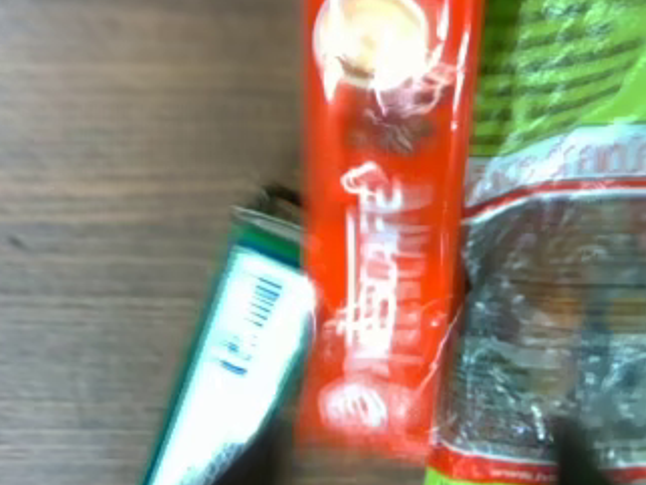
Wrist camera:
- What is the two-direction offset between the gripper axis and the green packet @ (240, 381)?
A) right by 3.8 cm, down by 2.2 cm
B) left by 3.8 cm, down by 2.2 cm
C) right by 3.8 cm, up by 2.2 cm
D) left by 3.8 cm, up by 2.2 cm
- B) left by 3.8 cm, down by 2.2 cm
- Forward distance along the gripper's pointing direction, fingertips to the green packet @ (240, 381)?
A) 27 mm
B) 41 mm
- B) 41 mm
